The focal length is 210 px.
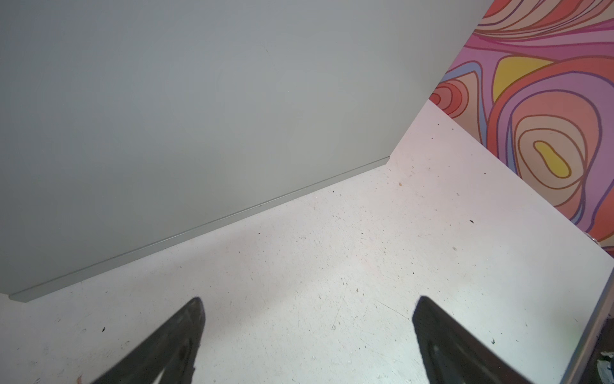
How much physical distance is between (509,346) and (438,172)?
0.947ft

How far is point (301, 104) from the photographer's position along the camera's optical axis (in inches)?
8.19

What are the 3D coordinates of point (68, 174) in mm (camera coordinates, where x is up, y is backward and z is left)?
(9, -151, 170)

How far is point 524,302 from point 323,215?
0.34 meters

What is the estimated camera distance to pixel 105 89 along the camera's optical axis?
4.91 inches

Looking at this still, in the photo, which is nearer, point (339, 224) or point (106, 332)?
point (106, 332)

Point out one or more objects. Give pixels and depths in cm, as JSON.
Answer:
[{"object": "white floor", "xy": [332, 266], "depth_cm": 30.8}]

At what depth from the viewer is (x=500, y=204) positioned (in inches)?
17.54

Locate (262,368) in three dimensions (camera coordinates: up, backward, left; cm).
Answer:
(-18.3, -23.3, 5.1)

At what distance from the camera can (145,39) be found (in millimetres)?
117

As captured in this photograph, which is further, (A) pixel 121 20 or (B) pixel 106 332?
(B) pixel 106 332

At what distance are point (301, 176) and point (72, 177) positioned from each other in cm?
22.6

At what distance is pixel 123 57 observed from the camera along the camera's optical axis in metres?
0.12

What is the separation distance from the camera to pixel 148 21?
0.370ft

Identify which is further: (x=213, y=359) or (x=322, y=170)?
(x=322, y=170)

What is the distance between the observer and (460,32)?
24.9cm

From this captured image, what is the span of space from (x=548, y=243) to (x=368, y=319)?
413 mm

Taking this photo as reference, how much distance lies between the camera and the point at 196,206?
24.7 centimetres
